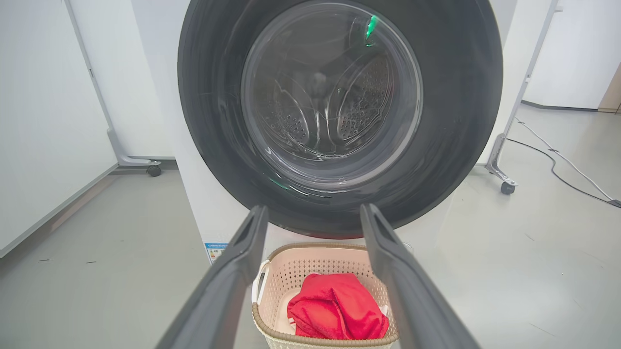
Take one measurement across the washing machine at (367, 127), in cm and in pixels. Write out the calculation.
Real span ≈ 49.6 cm
Opposite edges: (167, 127), (492, 127)
Apparent span = 492 − 167 = 325 px
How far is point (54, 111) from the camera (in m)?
0.68
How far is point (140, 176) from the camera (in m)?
1.03
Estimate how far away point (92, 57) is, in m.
0.79
